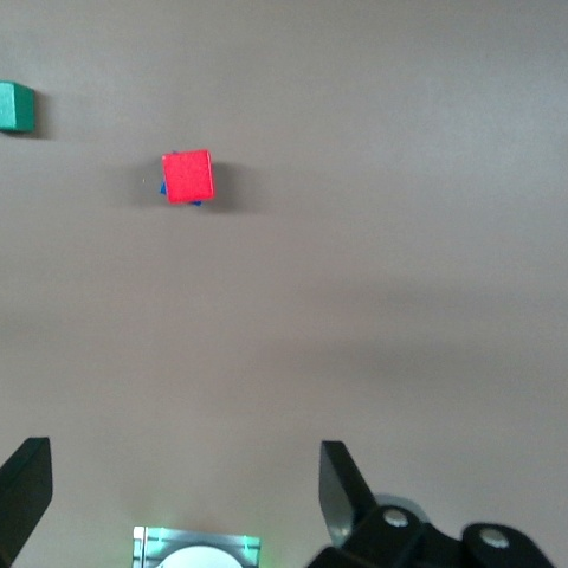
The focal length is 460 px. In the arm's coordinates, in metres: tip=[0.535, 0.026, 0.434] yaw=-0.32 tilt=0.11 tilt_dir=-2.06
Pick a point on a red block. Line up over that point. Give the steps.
Red block: pixel (187, 170)
Spot straight below the gripper: (215, 255)
Gap right in the image ≈ -0.025 m
Gap up in the image ≈ 0.104 m
Image right, in the arm's axes = (cos(yaw), sin(yaw)) = (cos(-0.32), sin(-0.32)) = (0.949, -0.315)
Image up, in the arm's axes = (-sin(yaw), cos(yaw)) = (0.315, 0.949)
Move = gap right * image right + gap up * image up = -0.025 * (0.949, -0.315) + 0.104 * (0.315, 0.949) = (0.009, 0.107) m
Target = tip + move = (0.535, 0.026) + (0.009, 0.107) = (0.544, 0.133) m
Distance to move = sqrt(0.009^2 + 0.107^2) = 0.107 m
Lined up to begin with (within 0.02 m)? 0.107 >= 0.02, so no
